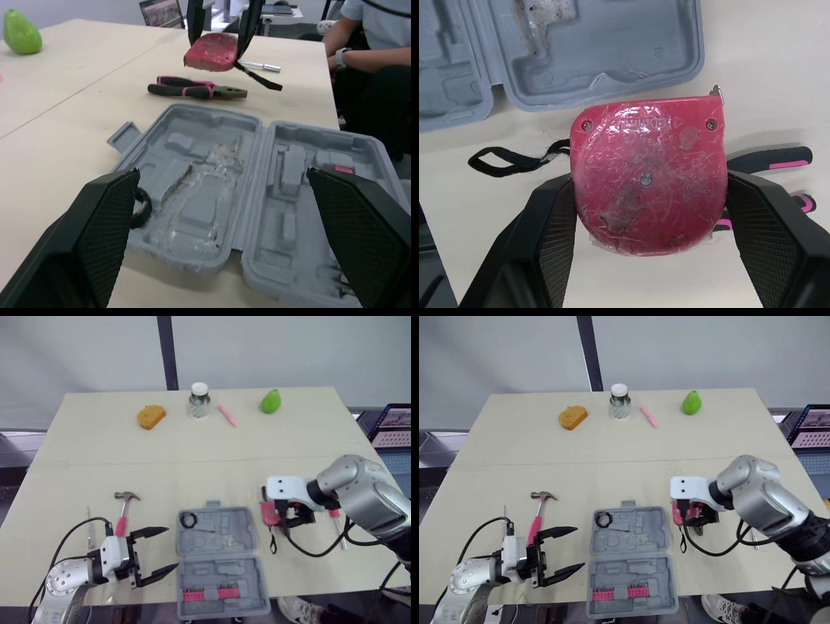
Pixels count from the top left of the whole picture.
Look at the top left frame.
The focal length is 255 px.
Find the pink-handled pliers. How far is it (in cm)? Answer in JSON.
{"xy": [193, 89], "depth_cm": 38.4}
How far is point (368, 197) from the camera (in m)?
0.068
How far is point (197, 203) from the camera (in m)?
0.216
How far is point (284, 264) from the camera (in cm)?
17.2
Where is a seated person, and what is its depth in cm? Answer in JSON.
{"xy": [373, 57], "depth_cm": 79.1}
